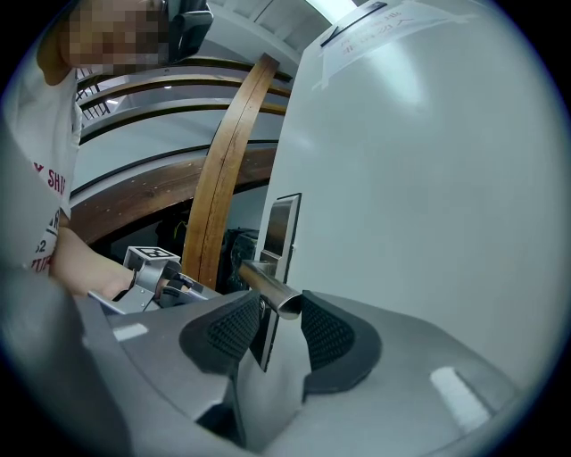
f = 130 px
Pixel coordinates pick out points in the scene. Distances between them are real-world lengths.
* **the point at [286, 157] to the point at [349, 240] straight line:** 223 mm
* **distance from camera to the point at [299, 153]:** 234 mm
* **the point at [286, 157] distance to camera:** 271 mm
* **proximity winner the point at [175, 145] vs the point at [363, 205]:** The point at [363, 205]
